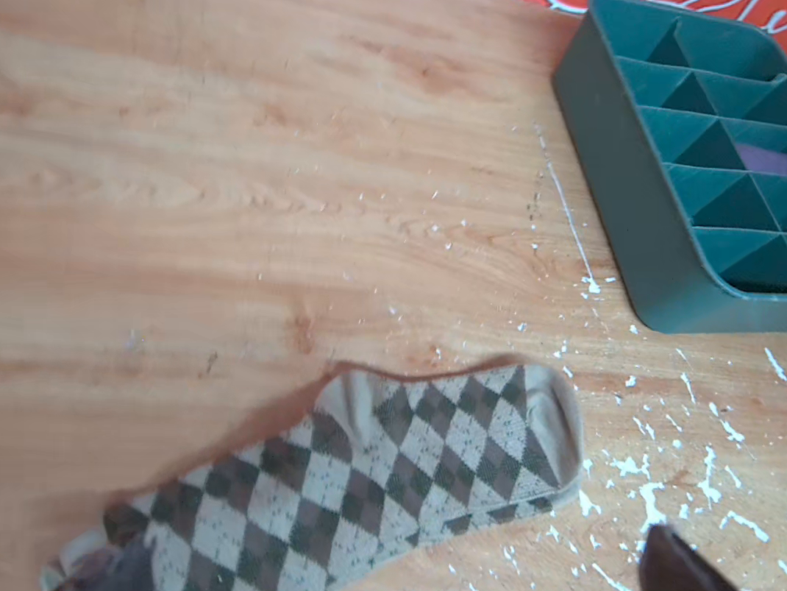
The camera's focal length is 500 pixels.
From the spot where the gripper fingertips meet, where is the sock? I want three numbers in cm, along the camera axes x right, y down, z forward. (1.4, 5.8, 20.5)
